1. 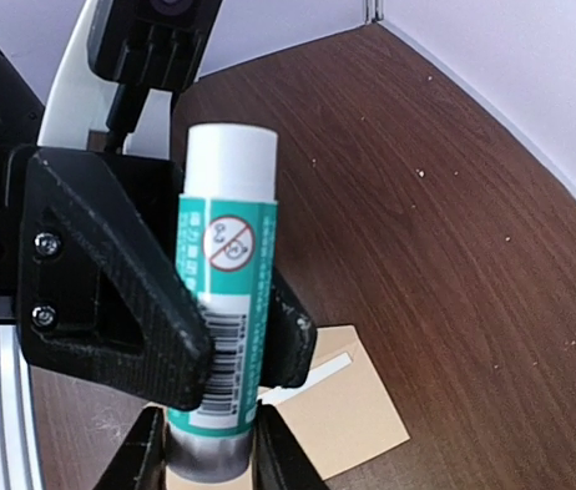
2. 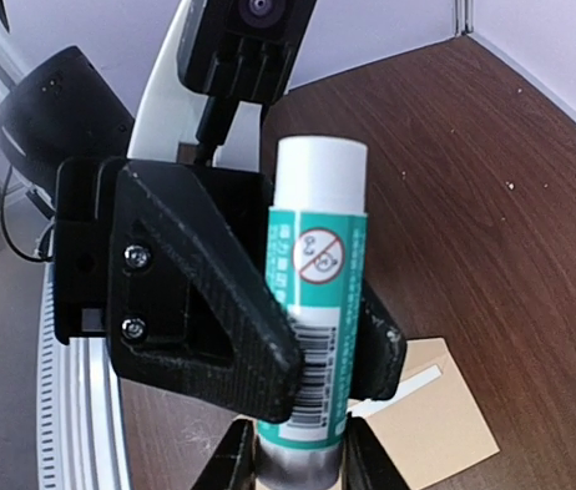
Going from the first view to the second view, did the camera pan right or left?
left
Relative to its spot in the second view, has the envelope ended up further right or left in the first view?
left
